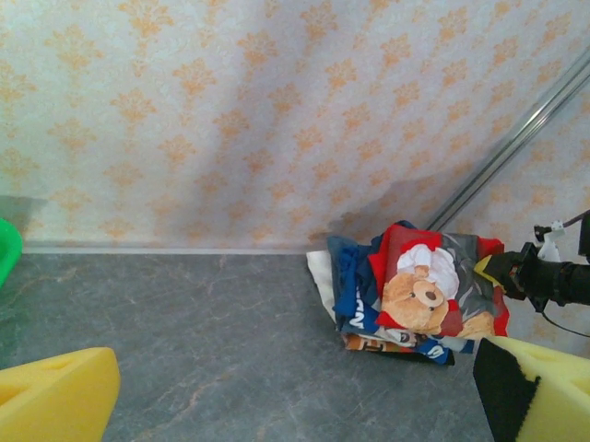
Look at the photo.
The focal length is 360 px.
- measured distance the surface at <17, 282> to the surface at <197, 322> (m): 0.28
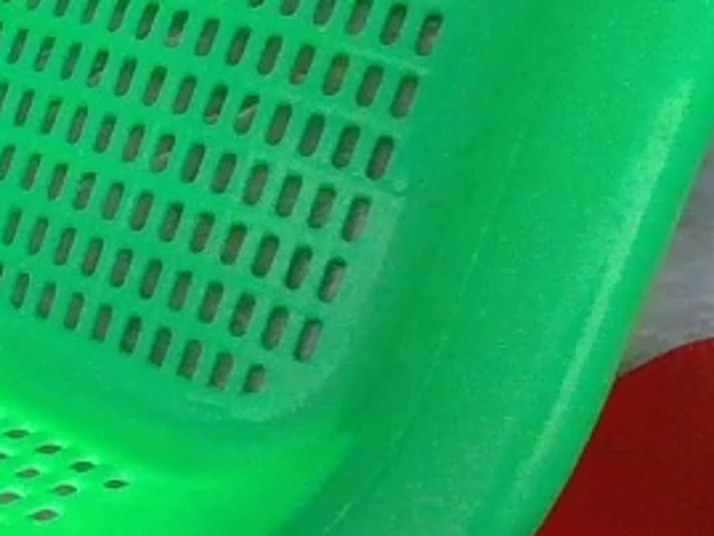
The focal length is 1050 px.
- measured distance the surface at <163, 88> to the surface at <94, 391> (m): 0.06
